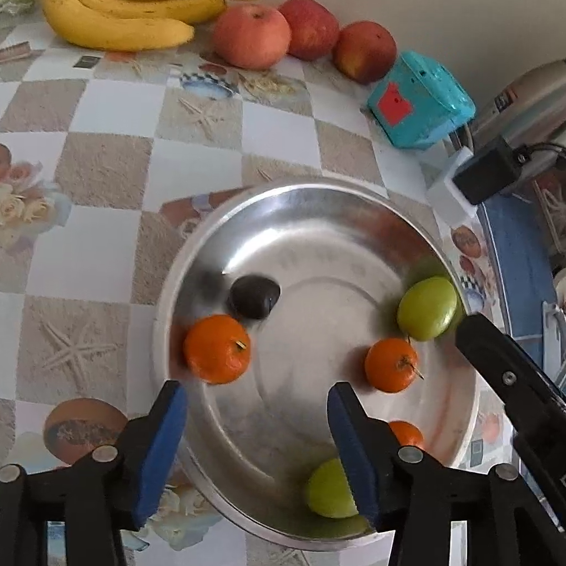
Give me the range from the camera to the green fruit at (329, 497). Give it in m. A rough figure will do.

0.16m.

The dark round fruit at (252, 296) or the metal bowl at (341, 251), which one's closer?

The dark round fruit.

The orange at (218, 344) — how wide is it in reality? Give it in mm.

34mm.

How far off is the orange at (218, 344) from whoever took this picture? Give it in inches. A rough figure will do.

7in.

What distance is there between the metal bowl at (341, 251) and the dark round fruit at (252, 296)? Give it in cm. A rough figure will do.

9cm.

